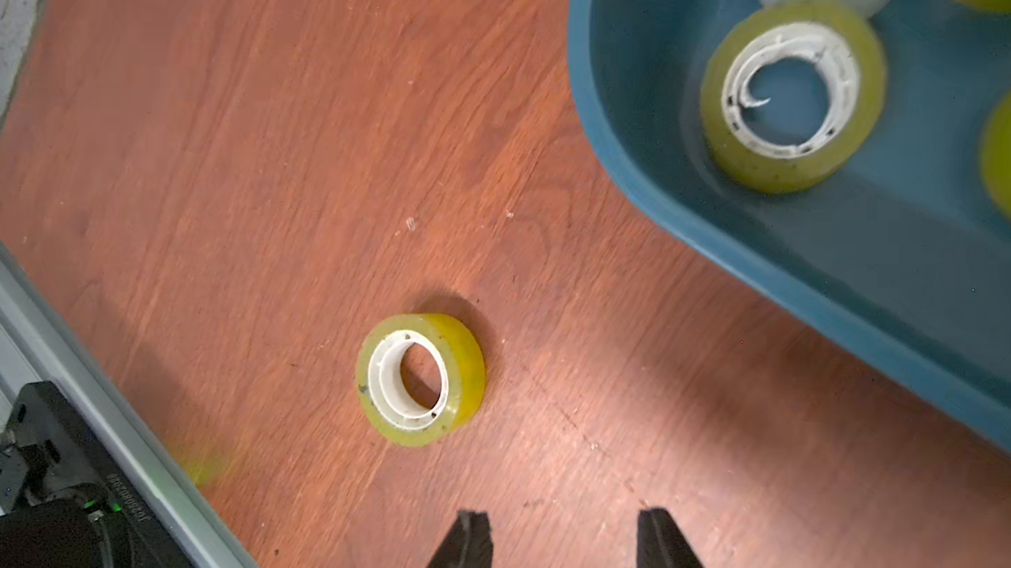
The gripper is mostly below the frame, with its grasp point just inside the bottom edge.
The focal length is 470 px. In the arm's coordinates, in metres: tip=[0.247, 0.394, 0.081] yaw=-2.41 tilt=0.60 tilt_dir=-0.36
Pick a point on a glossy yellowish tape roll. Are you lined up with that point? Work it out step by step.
Glossy yellowish tape roll: pixel (821, 34)
Going straight down, the gripper lands at: (637, 447)
Gap right in the picture ≈ 0.057 m
Gap up in the picture ≈ 0.117 m
Picture right, in the arm's axes = (cos(yaw), sin(yaw)) = (cos(-2.41), sin(-2.41)) = (-0.744, -0.668)
Picture up, in the arm's axes = (-sin(yaw), cos(yaw)) = (0.668, -0.744)
Move = gap right · picture right + gap up · picture up = 0.057 · (-0.744, -0.668) + 0.117 · (0.668, -0.744) = (0.036, -0.125) m
Target = tip + move = (0.247, 0.394) + (0.036, -0.125) = (0.283, 0.269) m
Length of the move = √(0.036² + (-0.125)²) = 0.130 m
Lined up (within 0.02 m)? 0.130 ≥ 0.02, so no
